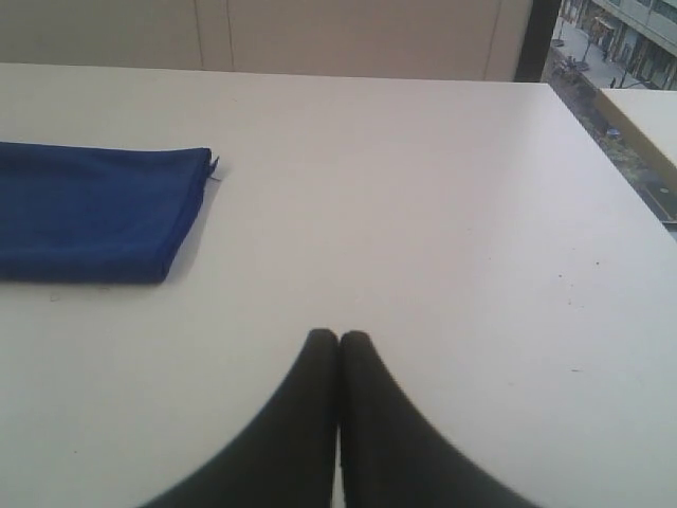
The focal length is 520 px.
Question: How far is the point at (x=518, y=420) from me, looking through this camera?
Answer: 287 mm.

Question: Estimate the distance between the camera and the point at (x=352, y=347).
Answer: 107 mm.

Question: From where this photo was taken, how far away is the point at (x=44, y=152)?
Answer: 481 mm.

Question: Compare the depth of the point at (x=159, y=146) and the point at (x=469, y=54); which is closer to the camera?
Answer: The point at (x=159, y=146).

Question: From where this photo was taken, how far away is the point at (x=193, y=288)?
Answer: 365 mm.

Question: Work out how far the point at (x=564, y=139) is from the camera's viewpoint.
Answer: 568 mm.

